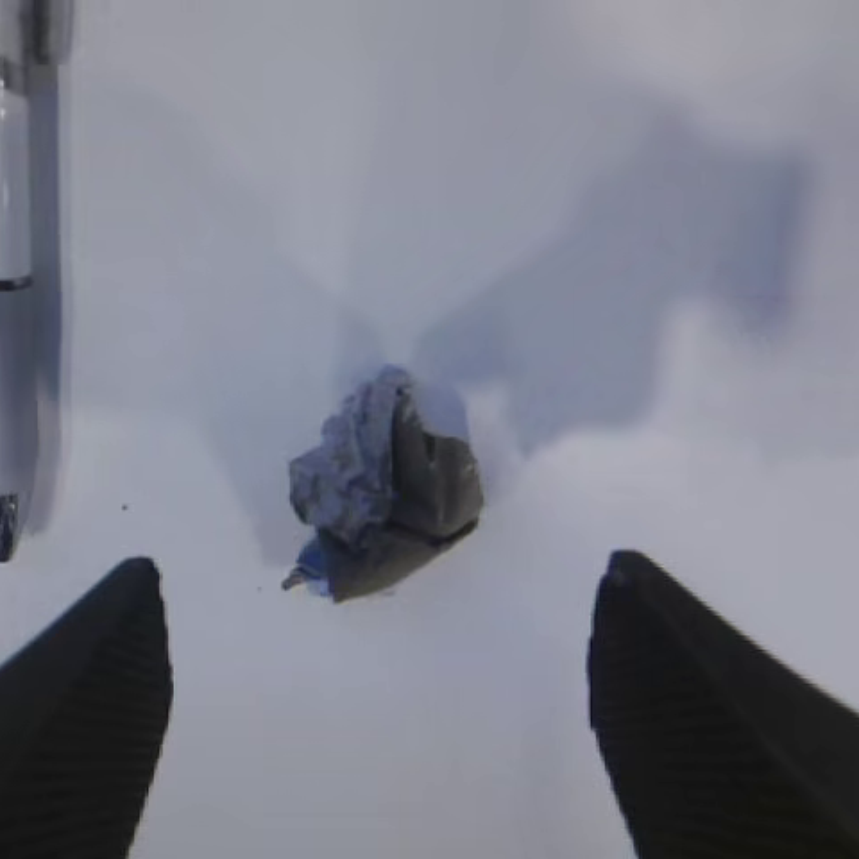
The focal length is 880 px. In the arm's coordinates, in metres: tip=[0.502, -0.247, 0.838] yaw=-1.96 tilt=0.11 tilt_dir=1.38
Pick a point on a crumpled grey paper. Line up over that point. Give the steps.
Crumpled grey paper: at (382, 482)
Spot straight below the gripper: (384, 497)
Gap right in the picture ≈ 0.000 m
Gap up in the picture ≈ 0.001 m
Picture right, in the arm's axes = (cos(yaw), sin(yaw)) = (cos(-1.96), sin(-1.96)) = (-0.379, -0.925)
Picture up, in the arm's axes = (-sin(yaw), cos(yaw)) = (0.925, -0.379)
Move = gap right · picture right + gap up · picture up = 0.000 · (-0.379, -0.925) + 0.001 · (0.925, -0.379) = (0.001, 0.000) m
Target = tip + move = (0.502, -0.247) + (0.001, 0.000) = (0.503, -0.247) m
Length of the move = √(0.001² + 0.000²) = 0.001 m
Lined up before moving (within 0.02 m)? 0.001 < 0.02, so yes
